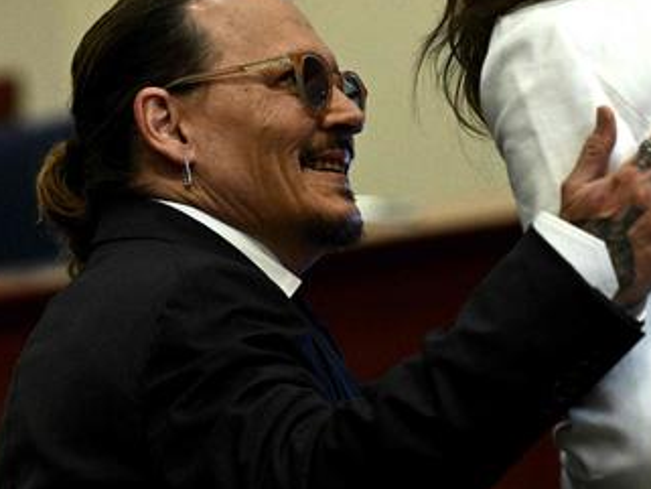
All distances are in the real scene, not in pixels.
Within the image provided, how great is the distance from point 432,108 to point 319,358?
9510mm

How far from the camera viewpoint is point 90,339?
3.94 meters

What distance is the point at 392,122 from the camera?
13816 millimetres

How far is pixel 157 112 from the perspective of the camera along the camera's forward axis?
14.0 ft

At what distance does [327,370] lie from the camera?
4111mm

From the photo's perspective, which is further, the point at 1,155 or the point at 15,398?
the point at 1,155

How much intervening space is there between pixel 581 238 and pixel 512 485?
4977mm

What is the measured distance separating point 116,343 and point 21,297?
15.1 feet

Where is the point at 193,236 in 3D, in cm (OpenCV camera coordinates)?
(-12, -1, 415)

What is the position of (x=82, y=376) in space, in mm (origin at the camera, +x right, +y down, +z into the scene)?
(-202, 109, 3937)

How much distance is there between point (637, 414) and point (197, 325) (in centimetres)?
38

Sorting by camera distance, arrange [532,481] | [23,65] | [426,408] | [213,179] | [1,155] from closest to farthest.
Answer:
[426,408] < [213,179] < [532,481] < [1,155] < [23,65]

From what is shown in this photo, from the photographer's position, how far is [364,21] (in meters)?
13.7

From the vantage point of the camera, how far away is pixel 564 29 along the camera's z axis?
3886 mm

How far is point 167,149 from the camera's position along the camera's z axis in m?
4.26

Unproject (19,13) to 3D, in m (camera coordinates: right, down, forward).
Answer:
(-1.06, -0.80, 16.42)

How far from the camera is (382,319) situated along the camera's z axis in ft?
30.5

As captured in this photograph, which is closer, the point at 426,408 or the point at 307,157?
the point at 426,408

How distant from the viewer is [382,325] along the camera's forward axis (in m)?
9.31

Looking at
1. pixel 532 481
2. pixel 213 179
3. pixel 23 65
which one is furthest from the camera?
pixel 23 65

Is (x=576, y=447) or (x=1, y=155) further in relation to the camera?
(x=1, y=155)

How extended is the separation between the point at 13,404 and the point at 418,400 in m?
0.67
